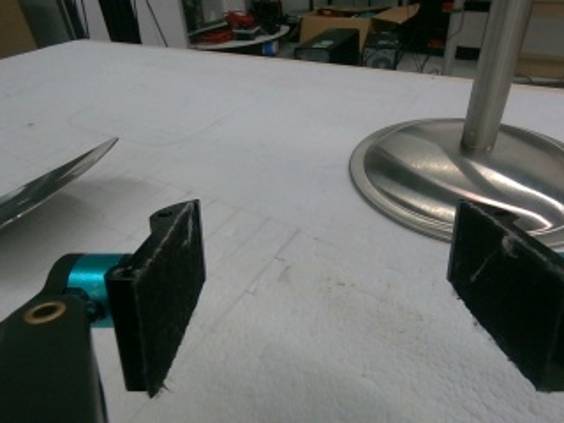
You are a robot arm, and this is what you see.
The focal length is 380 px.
When pixel (x=275, y=80) and pixel (x=476, y=263) are compared by camera distance, the farther is pixel (x=275, y=80).
Pixel (x=66, y=219) appears at a camera distance of 0.225 m.
Taking depth into account, pixel (x=275, y=80) and pixel (x=66, y=219) are 0.256 m apart.
The estimated distance from pixel (x=400, y=124) to pixel (x=39, y=23) is 2.194 m.
Pixel (x=240, y=376) lies at roughly 0.138 m from the camera.
The distance from the camera to pixel (x=39, y=23) comes out to 1.866 m.
The camera sees pixel (x=453, y=184) at a depth of 0.212 m.
Pixel (x=400, y=124) appears at a camera distance of 0.291 m.
